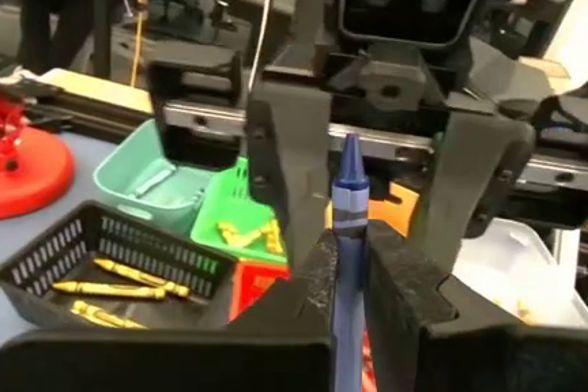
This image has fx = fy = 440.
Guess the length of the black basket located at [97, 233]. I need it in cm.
17.6 cm
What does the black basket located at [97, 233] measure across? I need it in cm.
8.9 cm
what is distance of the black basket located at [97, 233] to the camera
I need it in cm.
40.5 cm
